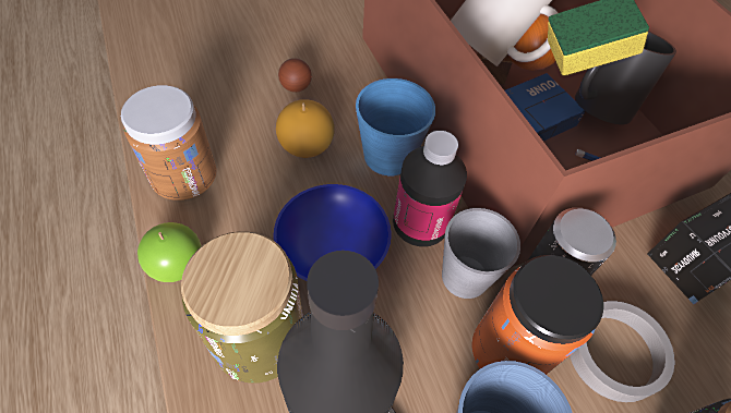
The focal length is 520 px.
What is the distance between the camera and the bottle at column 429, row 190? Tell me briefly. Answer: Maybe 49.2 centimetres.
Tell me the distance from the camera to the bowl at column 332, row 226. Answer in a sentence. Answer: It's 57.9 centimetres away.
Checking: how far is point column 652, row 245 from my camera right now? Tell me briefly. Answer: Roughly 58.9 centimetres from the viewpoint.
How far does the jar at column 169, row 142 lie from the point of view of this shot? Tell me briefly. Answer: 51.5 centimetres.
I'm wondering how far the bowl at column 332, row 226 is from the bottle at column 429, row 190. Tell me briefly. Answer: Roughly 13.5 centimetres.
Taking depth into account, what's the distance between the sponge at column 597, row 33 and the jar at column 169, row 142? Tell me briefly. Answer: Close to 44.5 centimetres.
Q: distance between point column 517, row 226 and point column 56, row 52? Tell me briefly. Answer: Roughly 204.7 centimetres.
What's the depth of the sponge at column 597, row 33 in this frame? Tell me briefly. Answer: 53.5 centimetres or so.
